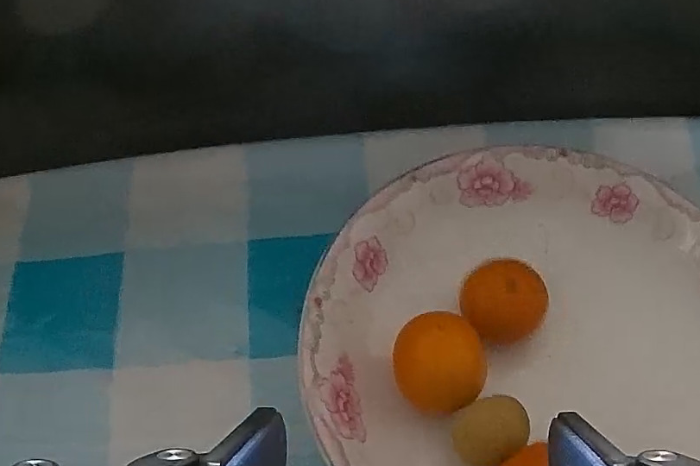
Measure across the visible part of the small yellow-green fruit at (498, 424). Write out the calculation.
Actual span ≈ 2.7 cm
Opposite edges: (456, 454), (523, 408)
Span in pixels = √((523 - 456)² + (454 - 408)²) = 81 px
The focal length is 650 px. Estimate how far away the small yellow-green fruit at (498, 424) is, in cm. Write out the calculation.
Distance = focal length × actual span / span in pixels = 650 × 2.7 / 81 = 21.7 cm
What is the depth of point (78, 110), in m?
0.255
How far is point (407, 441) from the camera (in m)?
0.218
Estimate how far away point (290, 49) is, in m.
0.252
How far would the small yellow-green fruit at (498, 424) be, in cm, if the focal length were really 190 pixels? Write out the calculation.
Distance = focal length × actual span / span in pixels = 190 × 2.7 / 81 = 6.3 cm
